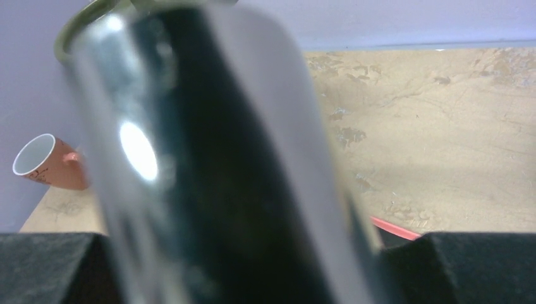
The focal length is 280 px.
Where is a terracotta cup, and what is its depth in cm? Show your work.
Position in the image: (47, 163)
Edge pixels: (47, 184), (62, 140)
Span in the image = √((62 - 47)² + (184 - 140)²) = 46 px
Real span ≈ 7.7 cm
Depth = focal length · real span / span in the image = 280 · 7.7 / 46 = 46.9 cm
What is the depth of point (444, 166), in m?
0.357
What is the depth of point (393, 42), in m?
0.505
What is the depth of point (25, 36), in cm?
54.4
